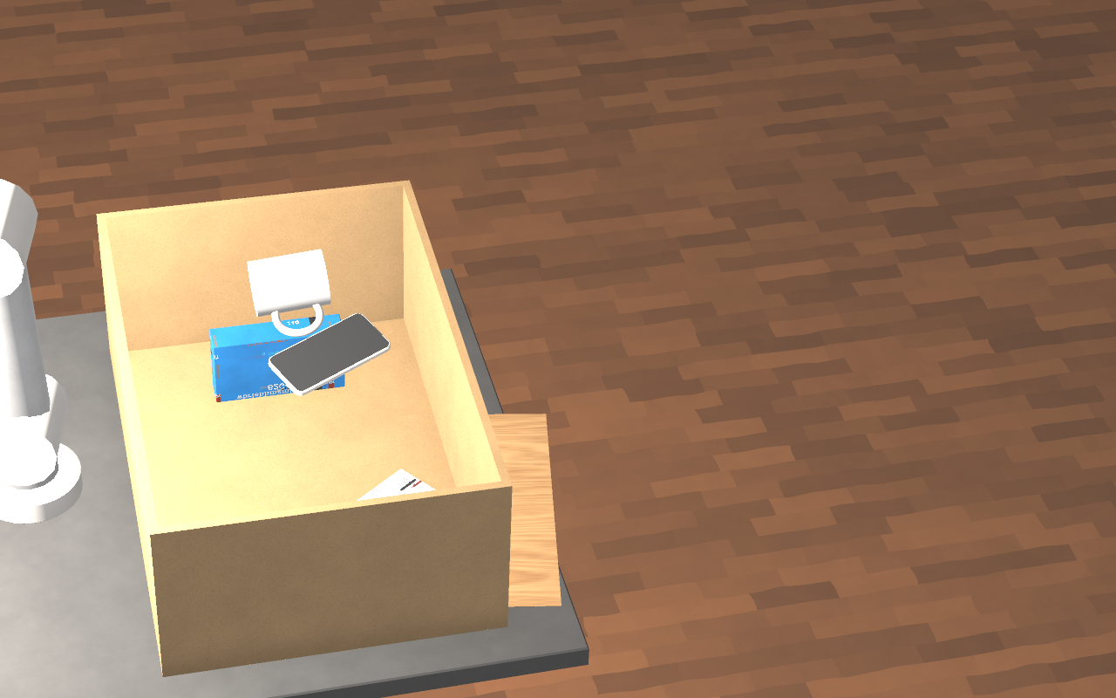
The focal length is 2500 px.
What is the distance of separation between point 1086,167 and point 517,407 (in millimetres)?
1342

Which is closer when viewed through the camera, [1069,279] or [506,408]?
[506,408]

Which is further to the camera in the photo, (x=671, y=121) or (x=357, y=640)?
(x=671, y=121)

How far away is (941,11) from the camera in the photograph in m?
5.317

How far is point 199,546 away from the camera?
2.722 metres

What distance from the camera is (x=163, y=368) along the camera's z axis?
3254mm

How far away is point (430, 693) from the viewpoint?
12.241ft

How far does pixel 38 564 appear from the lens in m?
2.967

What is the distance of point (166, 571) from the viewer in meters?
2.733

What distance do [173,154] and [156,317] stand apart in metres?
1.594

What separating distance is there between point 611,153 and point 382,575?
2.158 m

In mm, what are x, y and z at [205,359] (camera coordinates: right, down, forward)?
(-461, 14, 3271)

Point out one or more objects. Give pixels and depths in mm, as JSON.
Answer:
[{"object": "phone", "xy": [329, 354], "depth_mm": 3138}]

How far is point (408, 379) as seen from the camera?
3.255m

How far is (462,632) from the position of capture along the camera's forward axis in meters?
2.902

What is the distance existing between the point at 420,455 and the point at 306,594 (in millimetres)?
378

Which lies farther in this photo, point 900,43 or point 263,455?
point 900,43

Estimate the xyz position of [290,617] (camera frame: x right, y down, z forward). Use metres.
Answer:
(-0.301, 0.302, 2.821)
